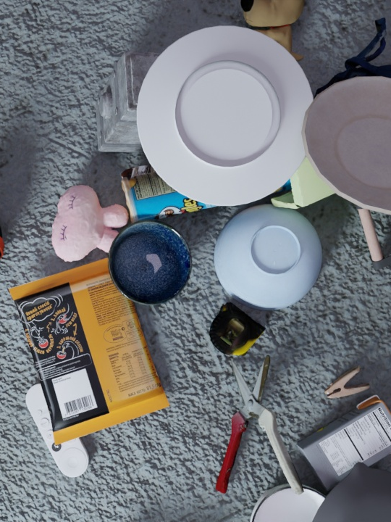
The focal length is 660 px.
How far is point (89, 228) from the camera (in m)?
0.898
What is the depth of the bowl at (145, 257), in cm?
90.2
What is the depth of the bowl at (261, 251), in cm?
89.4
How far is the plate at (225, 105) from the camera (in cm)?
76.9
